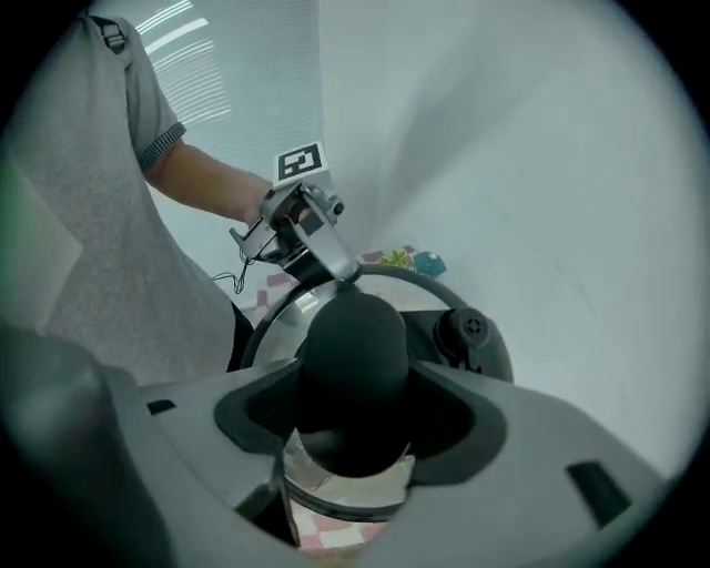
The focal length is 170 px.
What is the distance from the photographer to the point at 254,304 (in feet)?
4.184

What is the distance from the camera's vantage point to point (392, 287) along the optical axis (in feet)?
0.502

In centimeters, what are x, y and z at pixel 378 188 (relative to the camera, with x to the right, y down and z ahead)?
(12.3, -50.7, 83.3)

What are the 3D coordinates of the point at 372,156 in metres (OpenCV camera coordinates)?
(0.077, -0.600, 0.695)

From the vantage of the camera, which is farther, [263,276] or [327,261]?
[263,276]

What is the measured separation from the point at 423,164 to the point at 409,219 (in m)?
0.215

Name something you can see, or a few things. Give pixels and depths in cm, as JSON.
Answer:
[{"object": "lid knob", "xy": [353, 340], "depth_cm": 9.5}]

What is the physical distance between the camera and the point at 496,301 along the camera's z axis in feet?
1.098

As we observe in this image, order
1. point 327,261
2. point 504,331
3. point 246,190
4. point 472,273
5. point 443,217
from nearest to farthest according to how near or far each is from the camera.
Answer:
point 327,261
point 246,190
point 504,331
point 472,273
point 443,217

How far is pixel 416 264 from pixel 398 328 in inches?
11.88

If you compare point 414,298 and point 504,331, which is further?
point 504,331

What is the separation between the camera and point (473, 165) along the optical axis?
302mm

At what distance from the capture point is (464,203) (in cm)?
36.9

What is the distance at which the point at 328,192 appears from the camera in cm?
20.4

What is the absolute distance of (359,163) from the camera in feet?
2.331

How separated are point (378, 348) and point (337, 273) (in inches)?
2.76

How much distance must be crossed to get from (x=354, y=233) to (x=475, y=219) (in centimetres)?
76.2

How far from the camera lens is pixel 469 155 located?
0.299m
